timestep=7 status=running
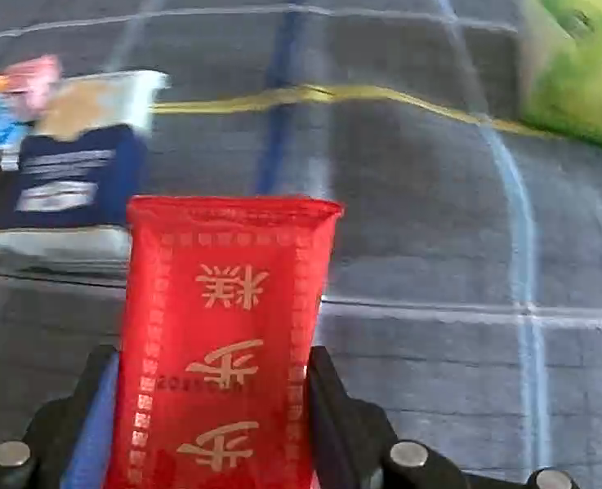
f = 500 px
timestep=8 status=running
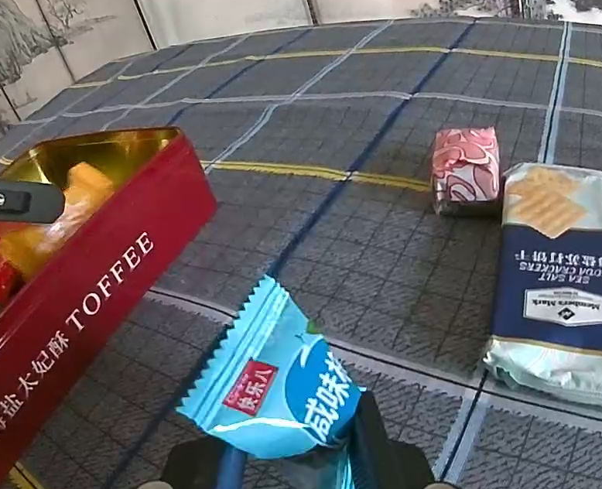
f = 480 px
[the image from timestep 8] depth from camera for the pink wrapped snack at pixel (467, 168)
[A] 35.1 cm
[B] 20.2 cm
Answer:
B
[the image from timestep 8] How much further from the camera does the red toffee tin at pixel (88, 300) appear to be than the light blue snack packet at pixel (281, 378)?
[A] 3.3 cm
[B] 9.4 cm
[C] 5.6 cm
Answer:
B
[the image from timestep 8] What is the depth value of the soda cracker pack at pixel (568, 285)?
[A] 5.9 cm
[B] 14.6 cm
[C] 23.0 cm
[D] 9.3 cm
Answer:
B
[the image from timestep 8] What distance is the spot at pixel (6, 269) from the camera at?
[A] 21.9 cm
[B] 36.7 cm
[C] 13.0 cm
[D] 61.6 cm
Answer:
A
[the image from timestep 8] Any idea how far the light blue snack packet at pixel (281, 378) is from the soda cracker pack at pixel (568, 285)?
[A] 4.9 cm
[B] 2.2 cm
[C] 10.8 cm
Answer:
C
